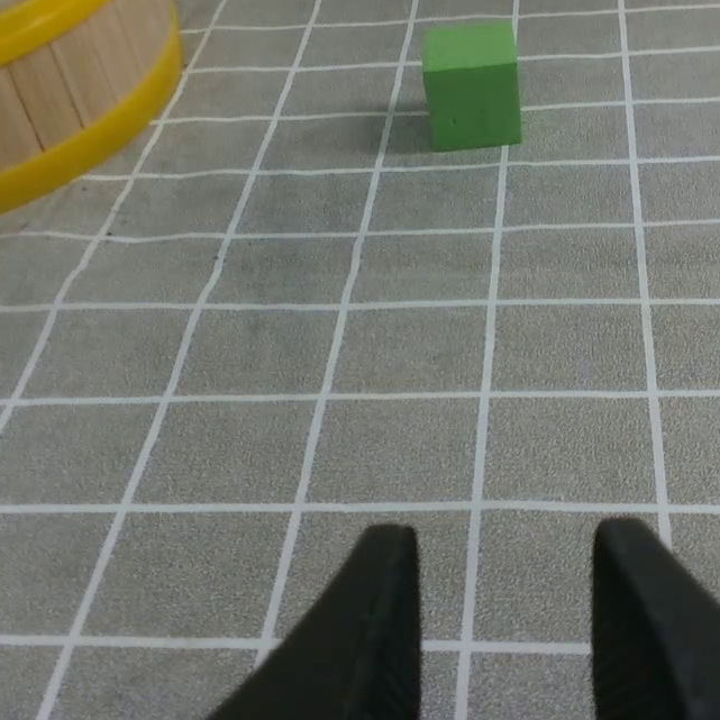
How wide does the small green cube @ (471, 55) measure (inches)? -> 1.3in
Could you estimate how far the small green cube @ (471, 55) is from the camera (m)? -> 0.373m
